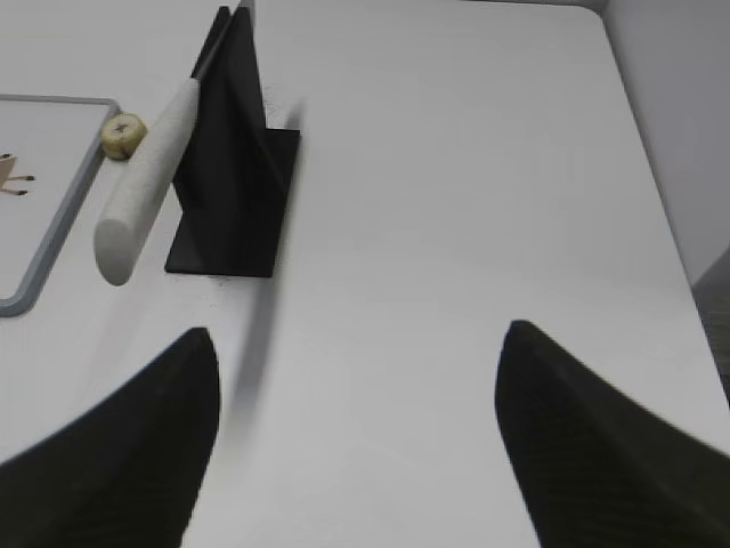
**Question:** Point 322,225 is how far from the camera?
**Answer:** From the viewpoint of this photo, point 322,225 is 44.0 cm away.

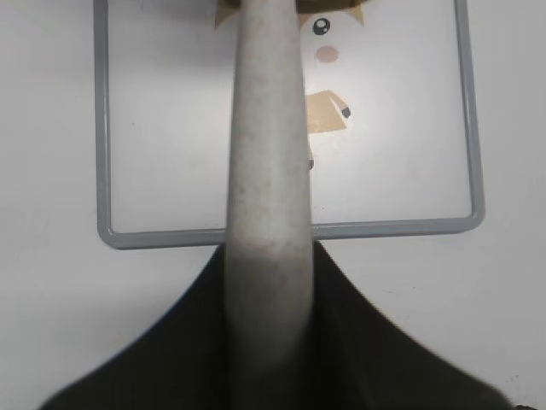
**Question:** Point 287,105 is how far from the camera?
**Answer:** From the viewpoint of this photo, point 287,105 is 9.5 cm away.

